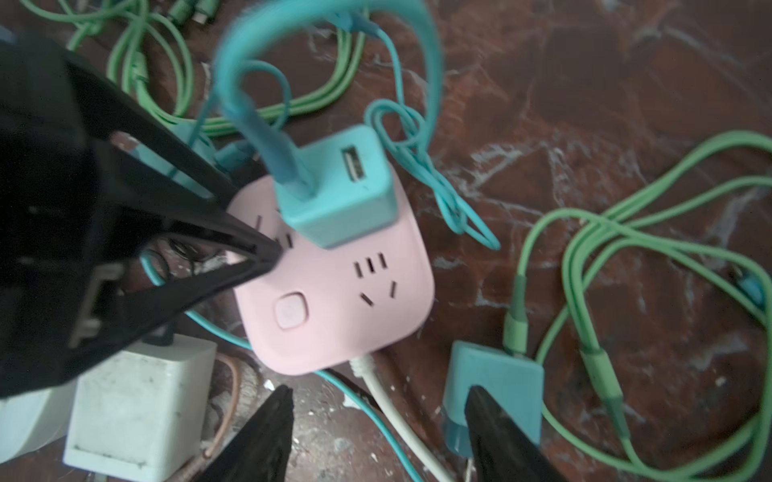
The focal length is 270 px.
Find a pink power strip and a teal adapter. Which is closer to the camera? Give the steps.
Pink power strip: at (341, 300), depth ≈ 13.4 cm
Teal adapter: at (350, 208), depth ≈ 9.3 cm
Compare the depths: 9.3 < 13.4
Closer: teal adapter
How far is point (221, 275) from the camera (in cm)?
11.5
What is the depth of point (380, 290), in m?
0.13
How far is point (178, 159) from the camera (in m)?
0.12
